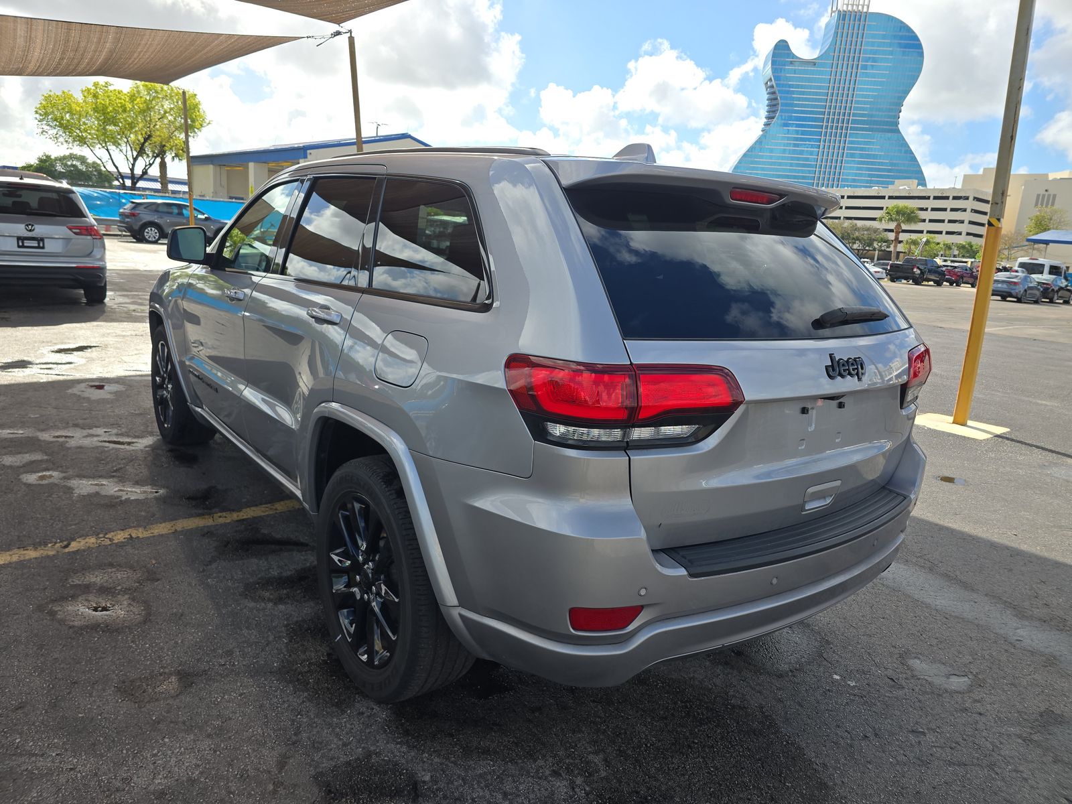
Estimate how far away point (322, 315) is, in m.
2.293
